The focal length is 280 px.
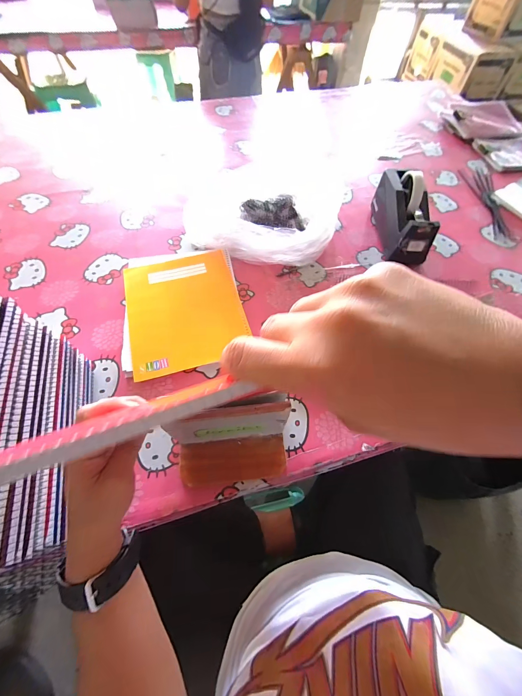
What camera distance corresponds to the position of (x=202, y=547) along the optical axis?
1.565 ft

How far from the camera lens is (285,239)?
56.4 cm

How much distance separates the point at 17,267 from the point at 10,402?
432 millimetres

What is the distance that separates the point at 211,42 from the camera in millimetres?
1294

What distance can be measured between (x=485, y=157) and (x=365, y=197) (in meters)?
0.445

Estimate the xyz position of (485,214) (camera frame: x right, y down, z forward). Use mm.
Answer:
(551, -326, 680)

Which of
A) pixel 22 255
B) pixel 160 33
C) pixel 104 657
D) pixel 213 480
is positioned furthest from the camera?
pixel 160 33

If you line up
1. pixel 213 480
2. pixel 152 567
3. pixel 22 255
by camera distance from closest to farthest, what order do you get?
1. pixel 213 480
2. pixel 152 567
3. pixel 22 255

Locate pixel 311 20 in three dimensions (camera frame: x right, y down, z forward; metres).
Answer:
(0.269, -1.732, 1.465)

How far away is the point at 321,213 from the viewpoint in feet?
1.862

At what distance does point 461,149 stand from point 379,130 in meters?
0.506

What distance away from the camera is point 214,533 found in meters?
0.492

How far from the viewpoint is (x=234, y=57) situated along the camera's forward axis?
1.335 meters

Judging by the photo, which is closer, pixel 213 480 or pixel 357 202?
pixel 213 480

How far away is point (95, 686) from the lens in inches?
8.39

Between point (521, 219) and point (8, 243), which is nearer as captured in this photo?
point (8, 243)

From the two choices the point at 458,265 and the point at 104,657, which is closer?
the point at 104,657

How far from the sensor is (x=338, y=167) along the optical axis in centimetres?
78.1

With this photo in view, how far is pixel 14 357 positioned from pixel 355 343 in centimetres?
35.0

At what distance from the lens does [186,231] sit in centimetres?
61.1

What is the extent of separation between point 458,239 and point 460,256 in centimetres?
6.3

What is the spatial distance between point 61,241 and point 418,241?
2.408 feet

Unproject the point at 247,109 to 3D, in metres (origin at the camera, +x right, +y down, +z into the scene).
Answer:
(-0.045, -0.801, 0.932)
